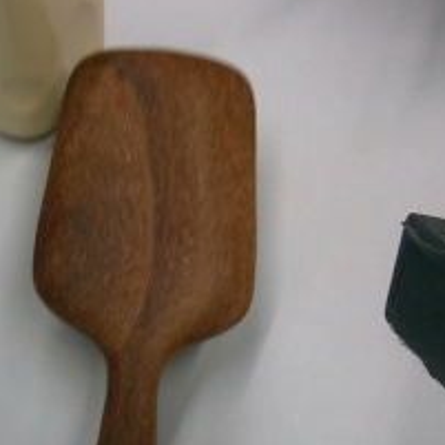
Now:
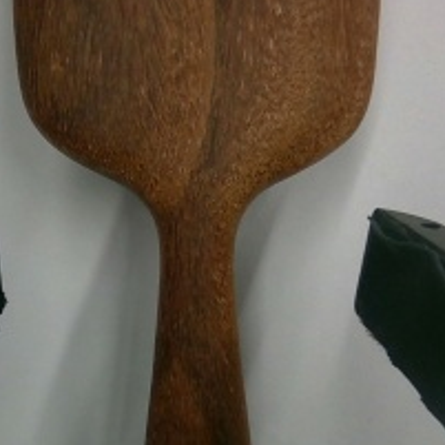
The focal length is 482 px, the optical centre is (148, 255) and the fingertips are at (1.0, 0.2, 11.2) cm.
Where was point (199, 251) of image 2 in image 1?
[132, 382]
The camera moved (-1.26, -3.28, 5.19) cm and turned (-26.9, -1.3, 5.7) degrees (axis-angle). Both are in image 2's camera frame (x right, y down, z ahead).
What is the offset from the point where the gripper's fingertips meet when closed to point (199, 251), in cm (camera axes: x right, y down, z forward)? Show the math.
Same point in image 1: (132, 382)
Lens distortion: small
Without the rotation = (132, 382) rotated by (26.9, 1.3, -5.7) degrees = (144, 152)
Parallax in y = 152 - 251 = -99 px
Pixels from centre = 152 - 255 = -103 px
Depth = (focal length · move down - pixels from centre · move ahead) / parallax = (482 · (-3.28) - (-103) · 5.19) / (-99) = (-1580.96 - (-534.57)) / (-99) = -1046.39 / (-99) = 10.6 cm
Right of the camera = (x - centre x) · depth / focal length = (199 - 148) · 10.6 / 482 = 1.1 cm
Down from the camera = (y - centre y) · depth / focal length = (251 - 255) · 10.6 / 482 = -0.1 cm
From the fingertips = (right, down, depth) - fingertips = (1.1, -0.1, 10.6) - (1.0, 0.2, 11.2) = (0.1, -0.3, -0.6) cm
Would closing now pinch that exact spot? yes
